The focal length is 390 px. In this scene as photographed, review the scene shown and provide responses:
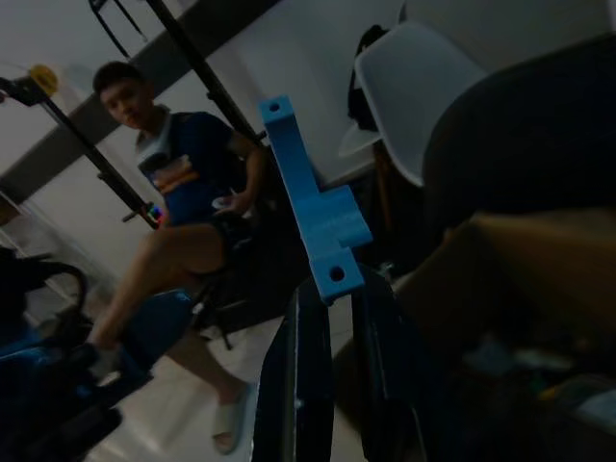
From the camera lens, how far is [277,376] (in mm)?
74

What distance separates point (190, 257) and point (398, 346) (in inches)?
46.81

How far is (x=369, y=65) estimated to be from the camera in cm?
112.2

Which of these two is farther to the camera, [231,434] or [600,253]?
[231,434]

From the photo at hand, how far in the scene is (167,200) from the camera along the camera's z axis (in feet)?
4.87

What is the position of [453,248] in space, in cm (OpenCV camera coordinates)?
(19.6, 3.3, 52.2)

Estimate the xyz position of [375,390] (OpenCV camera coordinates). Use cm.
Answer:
(1.2, 2.8, 6.6)

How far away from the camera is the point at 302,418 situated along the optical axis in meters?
0.07

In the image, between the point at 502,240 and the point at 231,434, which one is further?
the point at 231,434

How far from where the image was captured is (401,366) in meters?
0.07

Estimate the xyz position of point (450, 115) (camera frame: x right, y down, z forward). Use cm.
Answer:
(19.3, -14.4, 52.5)

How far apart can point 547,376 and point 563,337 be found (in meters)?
0.07

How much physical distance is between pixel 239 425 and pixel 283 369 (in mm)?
1353

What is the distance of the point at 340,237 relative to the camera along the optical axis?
96mm

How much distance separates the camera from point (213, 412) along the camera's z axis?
1.39 m

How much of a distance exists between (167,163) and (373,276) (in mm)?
1437

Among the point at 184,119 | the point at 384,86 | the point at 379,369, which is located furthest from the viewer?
the point at 184,119

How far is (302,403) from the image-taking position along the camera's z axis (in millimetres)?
69

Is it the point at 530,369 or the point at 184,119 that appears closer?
the point at 530,369

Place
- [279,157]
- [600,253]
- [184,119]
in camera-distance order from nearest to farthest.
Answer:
[279,157]
[600,253]
[184,119]

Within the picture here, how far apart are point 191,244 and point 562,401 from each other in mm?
999

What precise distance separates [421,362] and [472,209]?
509mm

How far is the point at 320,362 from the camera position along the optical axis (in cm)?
7.6
